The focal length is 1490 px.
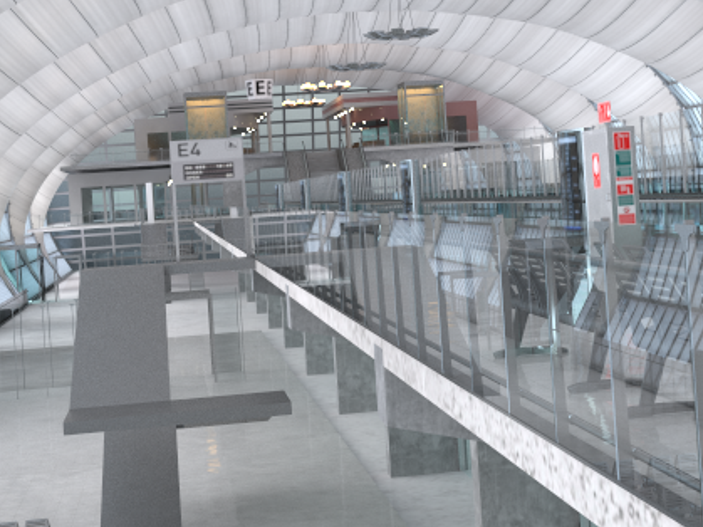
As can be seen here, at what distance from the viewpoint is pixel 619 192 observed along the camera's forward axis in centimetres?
1744

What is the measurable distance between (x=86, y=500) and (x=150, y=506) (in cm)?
512

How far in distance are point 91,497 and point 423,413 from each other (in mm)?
21452

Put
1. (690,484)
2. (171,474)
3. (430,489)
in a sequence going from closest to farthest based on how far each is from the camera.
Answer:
1. (690,484)
2. (171,474)
3. (430,489)

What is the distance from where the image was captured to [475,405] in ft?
29.2

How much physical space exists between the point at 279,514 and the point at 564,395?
23.6 meters

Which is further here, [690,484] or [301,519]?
[301,519]

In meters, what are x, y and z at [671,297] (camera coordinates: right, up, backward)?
(1.12, -0.12, -5.17)

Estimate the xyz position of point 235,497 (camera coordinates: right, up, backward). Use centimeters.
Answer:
(-240, -488, -3179)

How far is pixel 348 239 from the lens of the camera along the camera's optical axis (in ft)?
47.8

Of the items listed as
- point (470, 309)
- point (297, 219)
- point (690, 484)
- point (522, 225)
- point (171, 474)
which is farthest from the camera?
point (171, 474)

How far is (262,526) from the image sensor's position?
94.7 ft

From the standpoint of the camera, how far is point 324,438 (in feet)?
126

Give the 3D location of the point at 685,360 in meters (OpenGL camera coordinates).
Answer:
(1.15, -0.33, -5.08)

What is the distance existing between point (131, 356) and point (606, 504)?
2159cm

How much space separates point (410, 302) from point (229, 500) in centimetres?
2122

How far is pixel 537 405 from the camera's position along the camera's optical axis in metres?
7.27

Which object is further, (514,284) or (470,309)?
(470,309)

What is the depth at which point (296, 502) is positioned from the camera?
1213 inches

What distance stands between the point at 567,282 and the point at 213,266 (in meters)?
24.8

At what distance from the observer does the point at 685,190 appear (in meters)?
22.9

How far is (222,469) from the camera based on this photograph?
3528 centimetres

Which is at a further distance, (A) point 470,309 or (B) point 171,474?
(B) point 171,474
